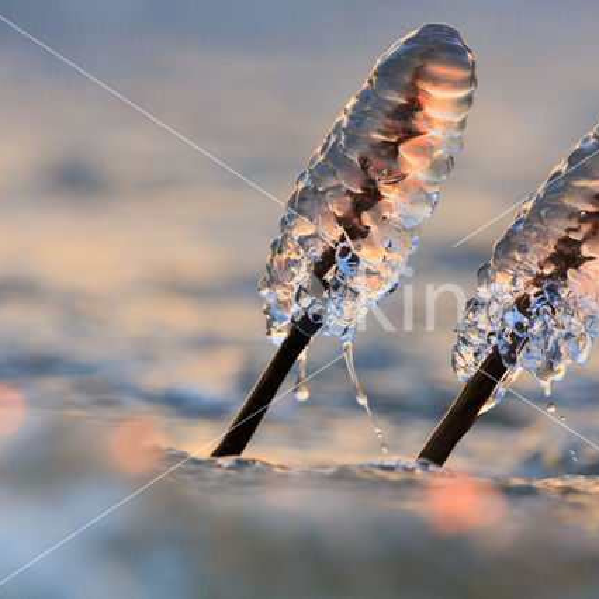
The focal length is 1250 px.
Query: How wide is the reed stem at <265, 390>, for grasping purposes?
Result: 8 millimeters or so.
Query: What's the distance to the reed stem at <265, 390> from the camera position?
Result: The depth is 462 millimeters.
